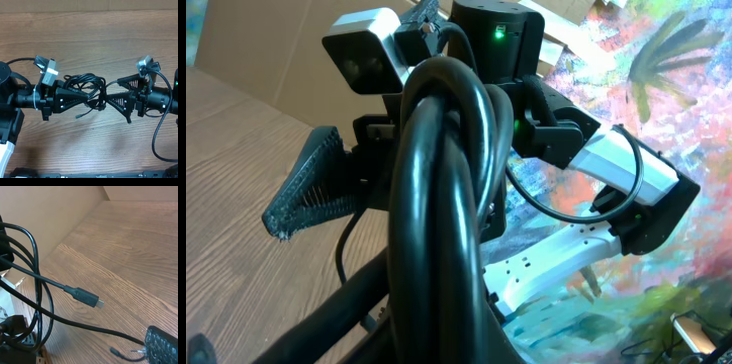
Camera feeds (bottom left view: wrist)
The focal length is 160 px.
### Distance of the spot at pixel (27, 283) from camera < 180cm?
yes

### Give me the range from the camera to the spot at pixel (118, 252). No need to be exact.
64cm

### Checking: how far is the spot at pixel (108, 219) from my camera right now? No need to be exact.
84cm

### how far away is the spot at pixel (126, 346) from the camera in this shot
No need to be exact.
41cm

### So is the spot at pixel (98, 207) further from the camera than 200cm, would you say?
no

